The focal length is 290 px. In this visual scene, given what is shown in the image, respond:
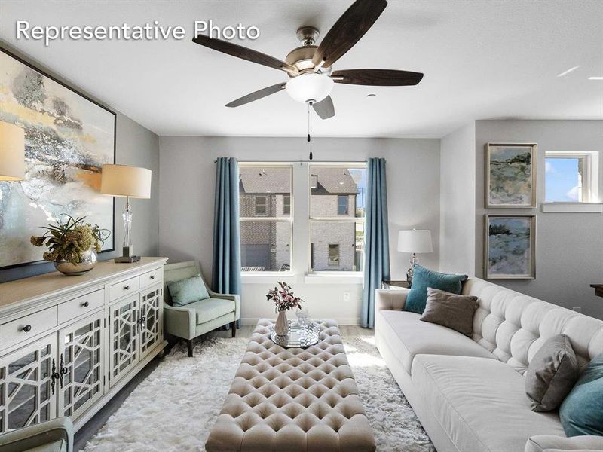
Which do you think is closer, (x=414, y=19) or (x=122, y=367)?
(x=414, y=19)

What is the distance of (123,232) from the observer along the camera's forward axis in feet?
10.1

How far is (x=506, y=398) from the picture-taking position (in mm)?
1521

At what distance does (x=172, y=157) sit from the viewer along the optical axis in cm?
395

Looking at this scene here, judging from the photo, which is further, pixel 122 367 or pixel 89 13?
pixel 122 367

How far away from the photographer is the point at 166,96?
2.62m

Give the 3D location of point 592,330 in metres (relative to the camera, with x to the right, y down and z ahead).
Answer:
(1.59, 0.57, 1.58)

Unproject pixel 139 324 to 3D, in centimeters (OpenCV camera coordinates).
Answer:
(-144, 88, 259)

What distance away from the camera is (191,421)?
2.02m

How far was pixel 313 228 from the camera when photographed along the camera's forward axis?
411cm

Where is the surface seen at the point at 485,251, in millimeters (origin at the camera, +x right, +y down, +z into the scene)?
(2081, 294, 3281)

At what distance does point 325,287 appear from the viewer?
156 inches

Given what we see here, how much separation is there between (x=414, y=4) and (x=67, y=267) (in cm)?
268

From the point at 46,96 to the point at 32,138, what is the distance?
0.37 meters

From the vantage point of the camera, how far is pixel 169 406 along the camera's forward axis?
2178mm

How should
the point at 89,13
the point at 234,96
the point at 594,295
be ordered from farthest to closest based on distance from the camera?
1. the point at 594,295
2. the point at 234,96
3. the point at 89,13

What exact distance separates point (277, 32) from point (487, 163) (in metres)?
2.73

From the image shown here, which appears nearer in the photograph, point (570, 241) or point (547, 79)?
point (547, 79)

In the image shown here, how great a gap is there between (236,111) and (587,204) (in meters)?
4.01

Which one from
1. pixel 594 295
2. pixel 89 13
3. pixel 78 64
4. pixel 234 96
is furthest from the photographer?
pixel 594 295

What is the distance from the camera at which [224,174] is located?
382 cm

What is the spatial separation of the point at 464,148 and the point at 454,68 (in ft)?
5.23

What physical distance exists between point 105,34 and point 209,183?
228 centimetres
